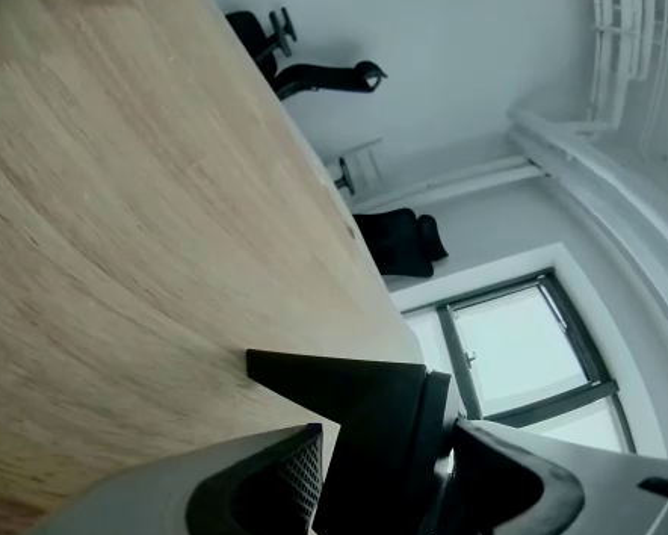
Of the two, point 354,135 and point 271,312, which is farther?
point 354,135

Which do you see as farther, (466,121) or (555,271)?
(466,121)

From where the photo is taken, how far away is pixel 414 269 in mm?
1336

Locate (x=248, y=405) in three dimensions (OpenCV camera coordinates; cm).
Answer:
(-4.7, 6.8, 10.3)

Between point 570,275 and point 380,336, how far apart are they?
1541 mm

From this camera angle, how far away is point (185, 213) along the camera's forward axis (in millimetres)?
117

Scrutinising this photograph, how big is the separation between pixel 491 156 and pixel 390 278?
152.9 cm

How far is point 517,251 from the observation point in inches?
46.16

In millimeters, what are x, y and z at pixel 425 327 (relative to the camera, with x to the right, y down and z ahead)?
(643, 416, 1490)

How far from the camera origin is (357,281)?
0.35 m

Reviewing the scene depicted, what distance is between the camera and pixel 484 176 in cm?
146.2

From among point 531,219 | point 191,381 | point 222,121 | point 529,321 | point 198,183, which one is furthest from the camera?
point 531,219

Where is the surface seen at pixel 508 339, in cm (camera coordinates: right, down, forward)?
(111.2, 43.2, 114.7)

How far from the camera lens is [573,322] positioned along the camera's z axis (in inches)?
36.14

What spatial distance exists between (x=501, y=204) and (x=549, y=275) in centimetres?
65.4

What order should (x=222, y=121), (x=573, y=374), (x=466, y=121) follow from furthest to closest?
(x=466, y=121), (x=573, y=374), (x=222, y=121)

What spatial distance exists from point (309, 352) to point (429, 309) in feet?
5.08

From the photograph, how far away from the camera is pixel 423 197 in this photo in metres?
1.61

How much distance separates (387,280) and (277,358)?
143.8 cm

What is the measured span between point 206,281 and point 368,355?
0.733 ft

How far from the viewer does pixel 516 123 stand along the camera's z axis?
144.6 centimetres

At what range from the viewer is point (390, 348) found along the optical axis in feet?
1.28

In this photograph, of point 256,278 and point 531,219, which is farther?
point 531,219
